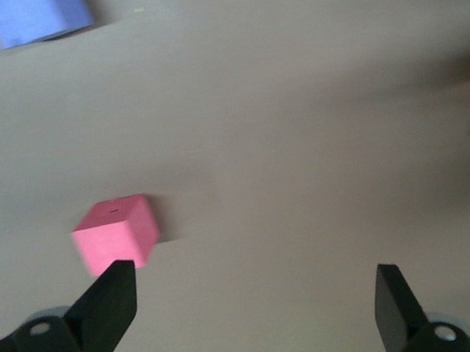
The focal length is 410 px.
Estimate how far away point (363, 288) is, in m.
0.527
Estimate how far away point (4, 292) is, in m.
0.519
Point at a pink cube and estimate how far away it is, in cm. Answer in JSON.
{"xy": [116, 231], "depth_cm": 42.4}
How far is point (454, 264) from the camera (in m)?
0.517
